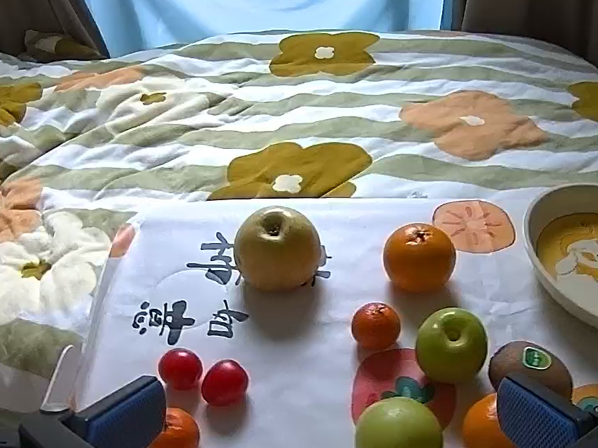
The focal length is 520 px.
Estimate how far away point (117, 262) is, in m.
0.461
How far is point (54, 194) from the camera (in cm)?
89.8
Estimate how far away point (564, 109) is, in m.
1.044
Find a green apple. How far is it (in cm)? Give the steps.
Pixel: (398, 440)
Endpoints: (355, 441), (443, 441)
Apparent span = 443 - 355 = 88 px
True span ≈ 5.3 cm
Distance = focal length * true span / apparent span = 520 * 5.3 / 88 = 31.3 cm
